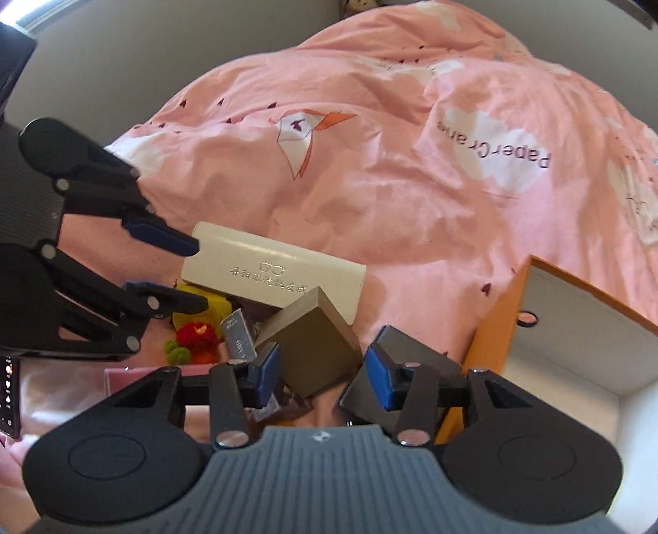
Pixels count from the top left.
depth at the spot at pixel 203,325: 24 cm
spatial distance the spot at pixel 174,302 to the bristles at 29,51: not visible
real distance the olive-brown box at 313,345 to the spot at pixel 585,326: 22 cm
